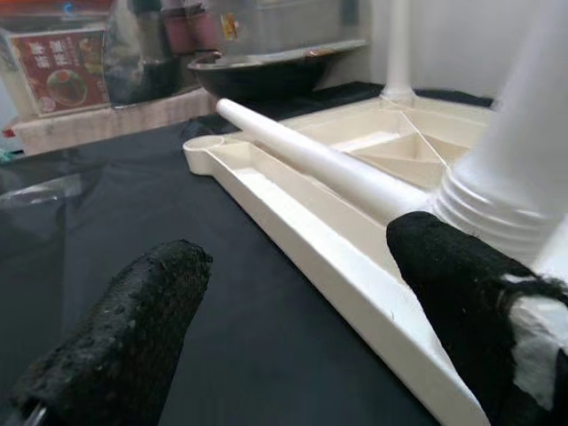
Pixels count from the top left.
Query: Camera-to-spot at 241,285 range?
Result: It's 26.9 cm away.
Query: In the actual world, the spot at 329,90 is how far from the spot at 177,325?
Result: Best guess: 79.7 cm.
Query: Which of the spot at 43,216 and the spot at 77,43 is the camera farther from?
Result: The spot at 77,43 is further.
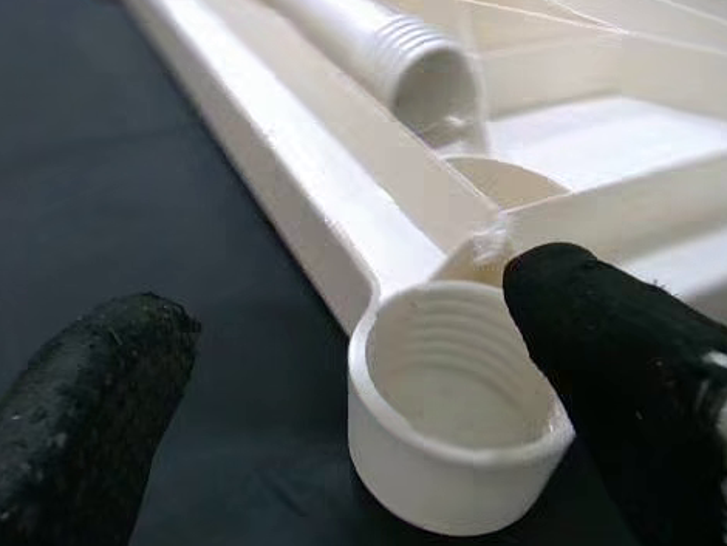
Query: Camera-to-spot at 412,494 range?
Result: It's 14.1 cm away.
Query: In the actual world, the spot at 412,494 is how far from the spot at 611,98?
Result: Best guess: 24.8 cm.
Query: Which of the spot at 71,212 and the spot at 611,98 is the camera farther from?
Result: The spot at 611,98 is further.
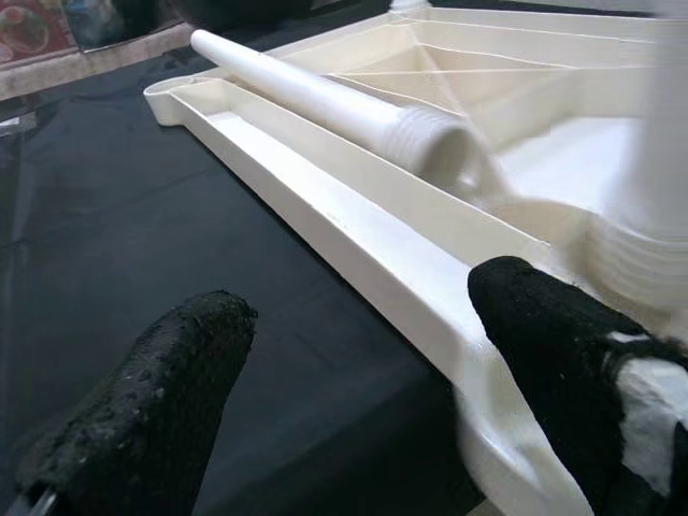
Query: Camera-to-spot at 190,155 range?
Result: It's 37.8 cm away.
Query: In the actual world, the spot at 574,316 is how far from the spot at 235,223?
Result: Best guess: 23.9 cm.
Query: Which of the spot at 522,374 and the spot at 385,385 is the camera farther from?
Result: The spot at 385,385 is further.
